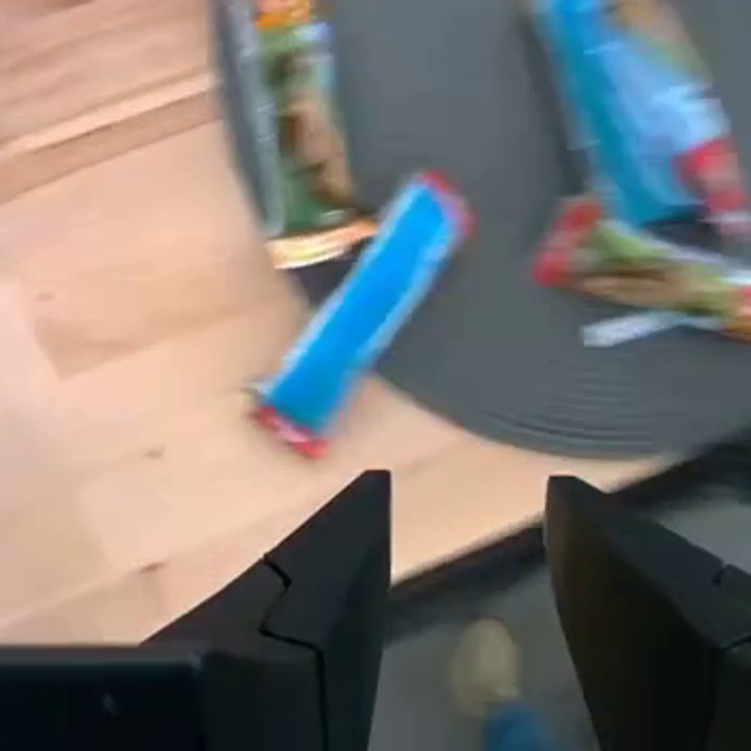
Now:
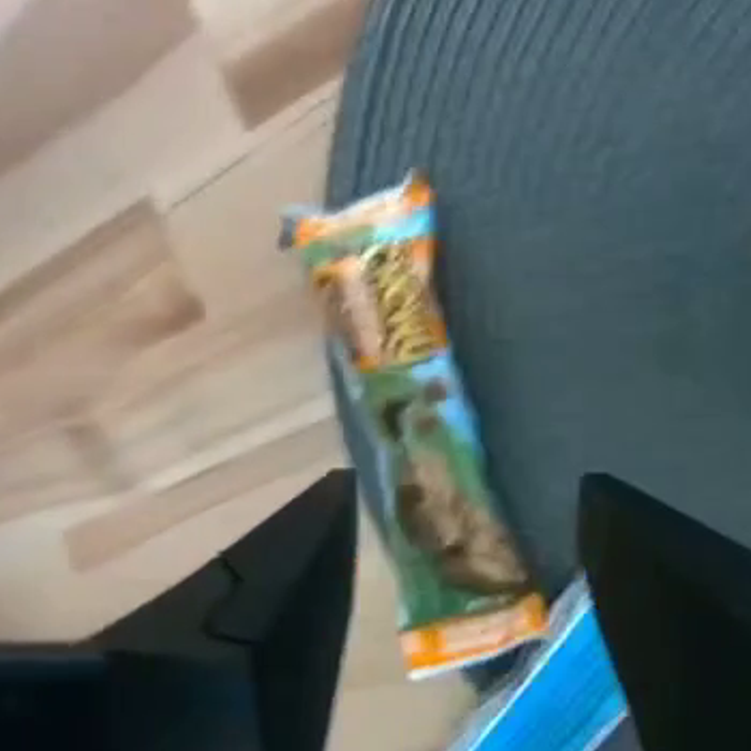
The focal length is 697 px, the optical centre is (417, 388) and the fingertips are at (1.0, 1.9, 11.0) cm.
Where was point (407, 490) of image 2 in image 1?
[287, 120]
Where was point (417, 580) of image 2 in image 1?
[290, 192]
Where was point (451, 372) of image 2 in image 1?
[324, 33]
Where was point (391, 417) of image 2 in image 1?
[280, 66]
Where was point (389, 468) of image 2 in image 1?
[270, 108]
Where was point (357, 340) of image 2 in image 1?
[261, 2]
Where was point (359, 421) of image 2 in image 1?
[246, 75]
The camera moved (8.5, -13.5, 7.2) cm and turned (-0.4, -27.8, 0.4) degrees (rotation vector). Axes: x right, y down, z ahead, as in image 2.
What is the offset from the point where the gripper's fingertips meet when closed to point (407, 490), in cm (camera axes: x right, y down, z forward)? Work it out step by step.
In image 1: (287, 120)
Lens distortion: small
Corrected for the turn = (287, 120) rotated by (0.4, 27.8, -0.4) degrees = (631, 106)
Disparity in y = 106 - 490 = -384 px
Pixels from centre = 106 - 388 = -282 px
Depth = (focal length * move down - pixels from centre * move ahead) / disparity = (697 * (-13.5) - (-282) * 7.2) / (-384) = (-9409.5 - (-2030.4)) / (-384) = -7379.1 / (-384) = 19.2 cm
Right of the camera = (x - centre x) * depth / focal length = (407 - 417) * 19.2 / 697 = -0.3 cm
Down from the camera = (y - centre y) * depth / focal length = (490 - 388) * 19.2 / 697 = 2.8 cm
Offset = (right, down, depth) - fingertips = (-0.3, 2.8, 19.2) - (1.0, 1.9, 11.0) = (-1.3, 0.9, 8.2) cm
Would the fingertips close on that exact spot? no
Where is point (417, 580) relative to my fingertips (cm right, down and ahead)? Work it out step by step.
In image 1: (290, 192)
Lens distortion: small
Corrected for the turn = (290, 192) rotated by (0.4, 27.8, -0.4) degrees = (635, 180)
Disparity in y = 180 - 580 = -400 px
Pixels from centre = 180 - 388 = -208 px
Depth = (focal length * move down - pixels from centre * move ahead) / disparity = (697 * (-13.5) - (-208) * 7.2) / (-400) = (-9409.5 - (-1497.6)) / (-400) = -7911.9 / (-400) = 19.8 cm
Right of the camera = (x - centre x) * depth / focal length = (417 - 417) * 19.8 / 697 = 0.0 cm
Down from the camera = (y - centre y) * depth / focal length = (580 - 388) * 19.8 / 697 = 5.5 cm
Offset = (right, down, depth) - fingertips = (0.0, 5.5, 19.8) - (1.0, 1.9, 11.0) = (-1.0, 3.6, 8.8) cm
Would the fingertips close on that exact spot? no
